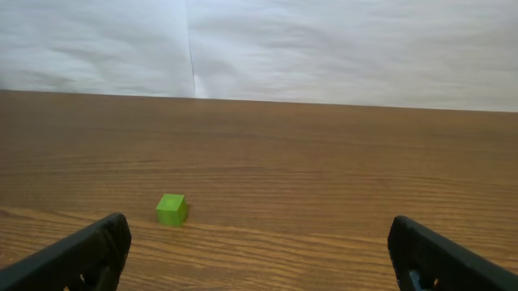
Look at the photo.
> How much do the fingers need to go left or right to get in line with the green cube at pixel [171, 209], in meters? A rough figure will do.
Around 0.11 meters left.
